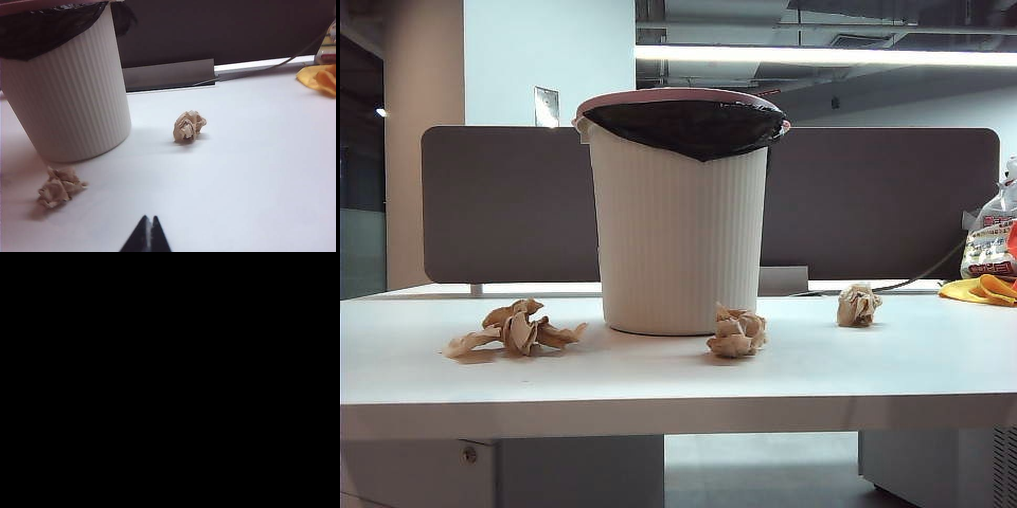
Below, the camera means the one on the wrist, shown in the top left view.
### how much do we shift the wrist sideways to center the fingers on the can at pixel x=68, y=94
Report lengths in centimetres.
From here, 15.3 cm to the left.

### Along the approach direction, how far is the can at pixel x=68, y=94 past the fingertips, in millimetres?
Something like 271 mm.

